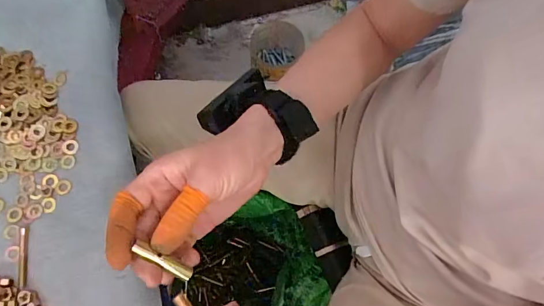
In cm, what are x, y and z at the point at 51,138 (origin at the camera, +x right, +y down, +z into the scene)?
(-24.0, -1.6, 42.0)

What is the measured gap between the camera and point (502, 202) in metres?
0.25

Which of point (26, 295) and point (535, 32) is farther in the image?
point (26, 295)

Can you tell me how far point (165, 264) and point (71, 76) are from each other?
304mm

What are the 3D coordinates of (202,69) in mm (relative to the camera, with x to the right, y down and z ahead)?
(-170, -202, 956)

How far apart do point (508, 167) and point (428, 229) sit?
12.1 centimetres

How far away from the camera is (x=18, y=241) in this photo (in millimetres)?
388

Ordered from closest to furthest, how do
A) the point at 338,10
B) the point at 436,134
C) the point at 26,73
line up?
the point at 436,134
the point at 26,73
the point at 338,10

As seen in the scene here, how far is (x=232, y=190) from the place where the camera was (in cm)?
28.2

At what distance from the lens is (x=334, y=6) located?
1.00m

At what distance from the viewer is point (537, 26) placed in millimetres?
216

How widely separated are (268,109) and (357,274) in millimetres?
253

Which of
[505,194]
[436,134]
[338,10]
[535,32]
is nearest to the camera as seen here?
[535,32]

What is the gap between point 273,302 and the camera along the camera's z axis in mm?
576

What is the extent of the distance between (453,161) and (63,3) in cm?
47.0

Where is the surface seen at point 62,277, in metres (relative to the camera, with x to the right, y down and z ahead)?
(-0.205, 0.122, 0.377)

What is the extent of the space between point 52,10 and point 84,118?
14.7 cm

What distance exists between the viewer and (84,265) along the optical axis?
1.261 feet

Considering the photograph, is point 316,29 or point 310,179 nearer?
point 310,179

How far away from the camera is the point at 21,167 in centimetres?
41.2

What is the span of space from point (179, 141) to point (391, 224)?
0.28 metres

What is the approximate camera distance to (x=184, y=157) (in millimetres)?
280

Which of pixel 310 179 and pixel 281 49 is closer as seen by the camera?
pixel 310 179
